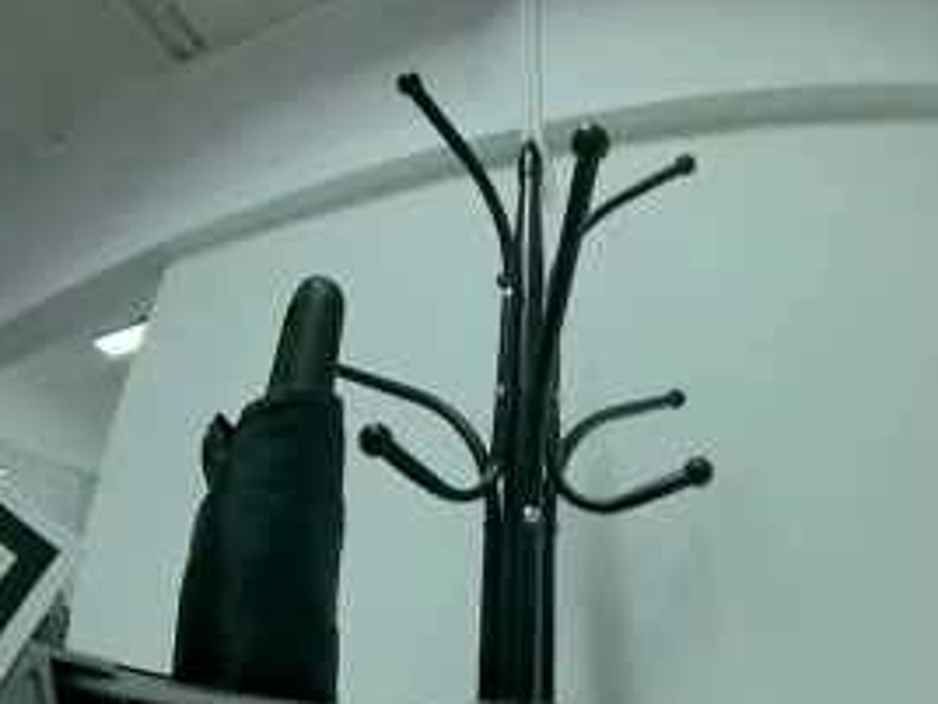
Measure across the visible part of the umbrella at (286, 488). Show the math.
Actual span ≈ 5.6 cm
Endpoints: (208, 485), (341, 491)
Span in pixels = √((341 - 208)² + (491 - 485)²) = 133 px
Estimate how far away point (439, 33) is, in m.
1.309
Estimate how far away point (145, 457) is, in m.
1.035
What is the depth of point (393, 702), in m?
0.679
